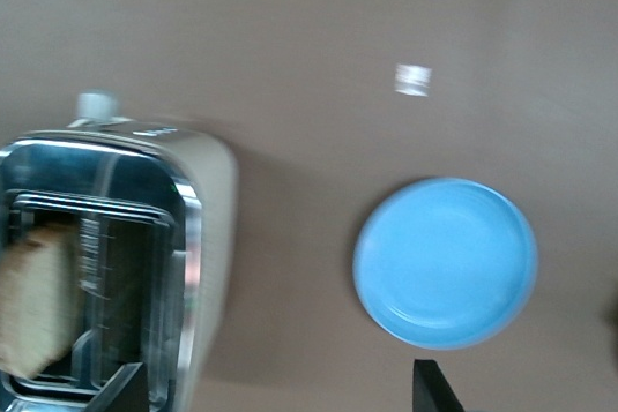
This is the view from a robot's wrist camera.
Is the toaster's pixel x-coordinate greater than half the image width?

No

Which side of the toaster do I put my fingers on to slide it farther from the gripper, left or right, in the camera view?

Right

